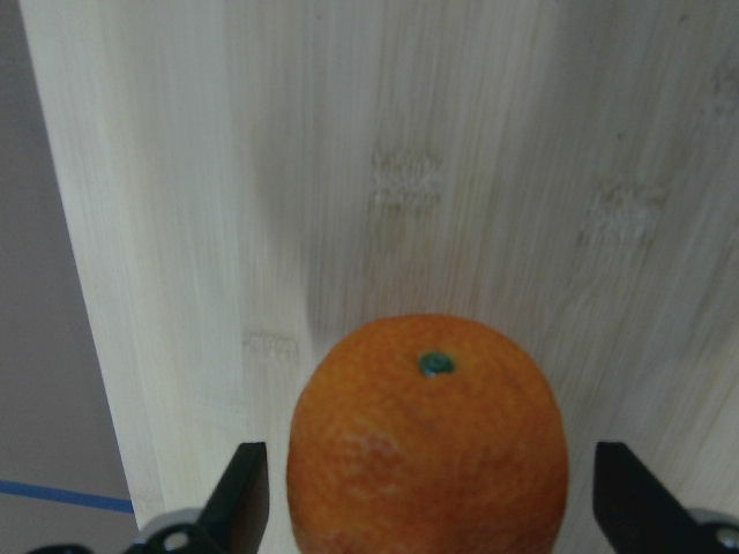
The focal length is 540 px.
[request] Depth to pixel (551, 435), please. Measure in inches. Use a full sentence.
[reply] In this image, the depth of pixel (551, 435) is roughly 4.8 in.
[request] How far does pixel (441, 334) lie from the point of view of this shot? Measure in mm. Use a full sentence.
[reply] The distance from the camera to pixel (441, 334) is 134 mm.
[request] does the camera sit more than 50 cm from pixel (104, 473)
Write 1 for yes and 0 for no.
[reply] 0
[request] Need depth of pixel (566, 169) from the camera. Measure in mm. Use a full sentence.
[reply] Pixel (566, 169) sits 131 mm from the camera.
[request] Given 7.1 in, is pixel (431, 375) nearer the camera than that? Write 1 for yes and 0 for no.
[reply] 1
